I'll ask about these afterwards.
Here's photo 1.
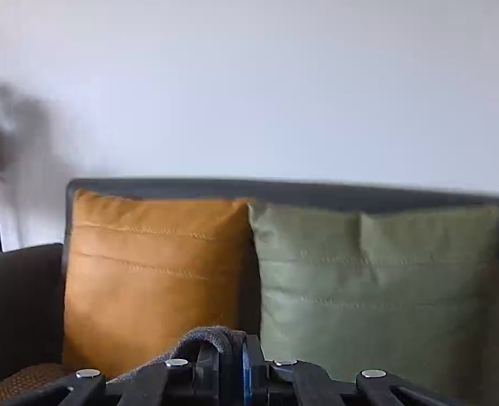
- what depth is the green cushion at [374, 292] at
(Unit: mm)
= 539
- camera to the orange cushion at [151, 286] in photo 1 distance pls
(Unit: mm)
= 652
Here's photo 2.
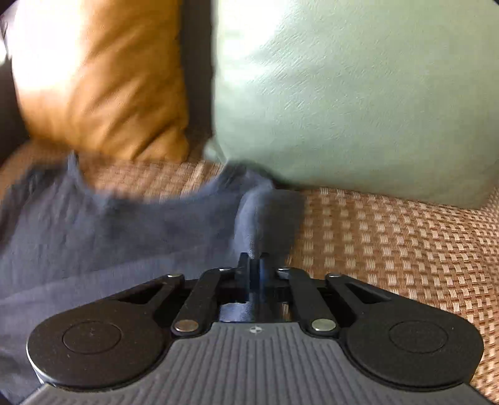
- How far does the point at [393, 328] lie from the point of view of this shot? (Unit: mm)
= 50
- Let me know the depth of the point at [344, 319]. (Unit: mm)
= 67
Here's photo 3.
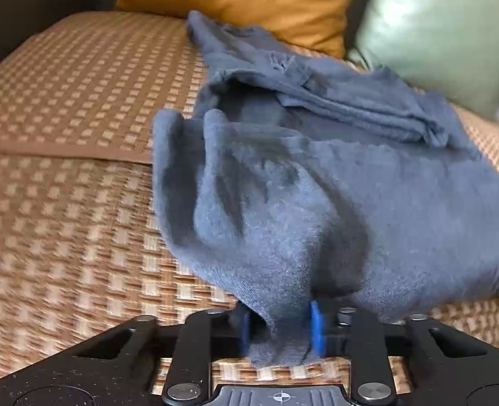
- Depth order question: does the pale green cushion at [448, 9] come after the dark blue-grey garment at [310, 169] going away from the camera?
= Yes.
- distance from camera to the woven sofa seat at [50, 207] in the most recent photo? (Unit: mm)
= 187
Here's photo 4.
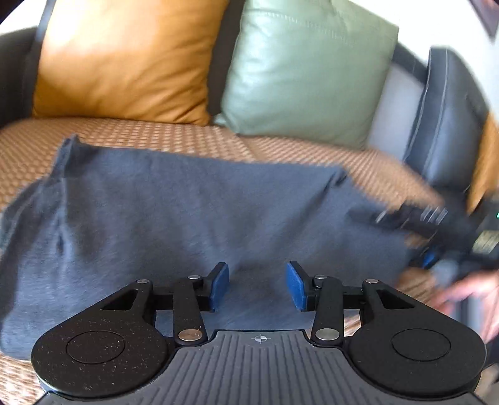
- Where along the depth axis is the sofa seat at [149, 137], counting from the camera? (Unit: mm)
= 345
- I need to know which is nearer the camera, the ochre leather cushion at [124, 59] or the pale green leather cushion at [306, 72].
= ochre leather cushion
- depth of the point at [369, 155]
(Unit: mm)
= 582
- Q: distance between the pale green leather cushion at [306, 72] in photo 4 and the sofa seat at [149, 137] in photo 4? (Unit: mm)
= 339
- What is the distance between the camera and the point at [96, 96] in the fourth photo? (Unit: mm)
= 333
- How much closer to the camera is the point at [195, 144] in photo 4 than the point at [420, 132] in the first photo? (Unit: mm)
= 369
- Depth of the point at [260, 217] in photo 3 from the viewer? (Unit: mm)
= 174
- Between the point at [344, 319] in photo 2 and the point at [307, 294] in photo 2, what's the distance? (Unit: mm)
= 15
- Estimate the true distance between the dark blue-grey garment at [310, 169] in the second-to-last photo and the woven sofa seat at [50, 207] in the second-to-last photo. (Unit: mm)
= 177
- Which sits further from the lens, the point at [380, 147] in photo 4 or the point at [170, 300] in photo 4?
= point at [380, 147] in photo 4
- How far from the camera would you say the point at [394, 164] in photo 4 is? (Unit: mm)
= 619
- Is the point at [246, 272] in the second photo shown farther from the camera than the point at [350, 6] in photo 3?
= No.
